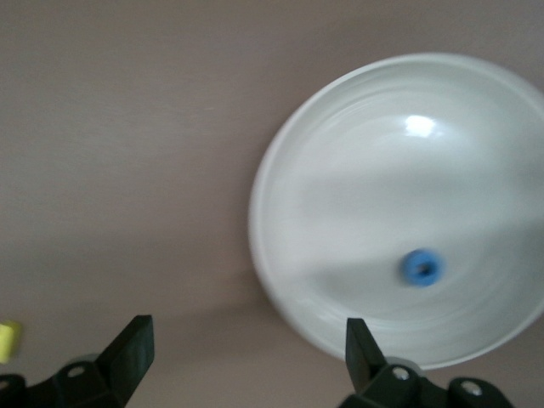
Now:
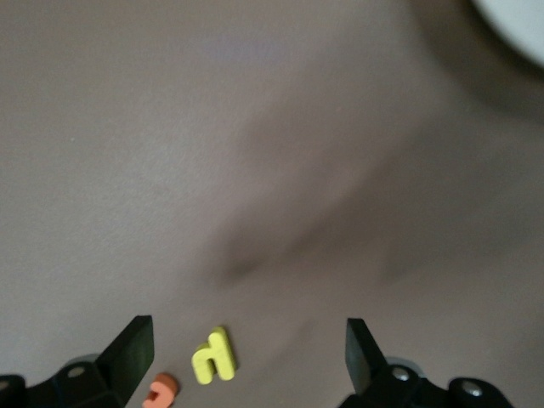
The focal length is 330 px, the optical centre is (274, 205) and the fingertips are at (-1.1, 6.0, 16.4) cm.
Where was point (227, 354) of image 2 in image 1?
[5, 345]
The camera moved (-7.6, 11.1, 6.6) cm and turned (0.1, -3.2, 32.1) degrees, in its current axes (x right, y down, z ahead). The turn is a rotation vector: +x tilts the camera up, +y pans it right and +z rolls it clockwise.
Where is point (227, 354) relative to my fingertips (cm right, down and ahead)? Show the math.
Match in image 1: (5, 345)
Lens distortion: small
With the camera's turn undone = (5, 345) rotated by (-0.1, 3.2, -32.1) degrees = (143, 454)
Disparity in y = 454 - 354 = 100 px
Pixels from centre = 454 - 205 = 249 px
Depth = (focal length * move down - pixels from centre * move ahead) / disparity = (330 * 11.1 - 249 * 6.6) / 100 = (3663 - 1643.4) / 100 = 2019.6 / 100 = 20.2 cm
Right of the camera = (x - centre x) * depth / focal length = (227 - 274) * 20.2 / 330 = -2.9 cm
Down from the camera = (y - centre y) * depth / focal length = (354 - 205) * 20.2 / 330 = 9.1 cm
Offset = (right, down, depth) - fingertips = (-2.9, 9.1, 20.2) - (-1.1, 6.0, 16.4) = (-1.8, 3.1, 3.8) cm
Would the fingertips close on that exact spot? no
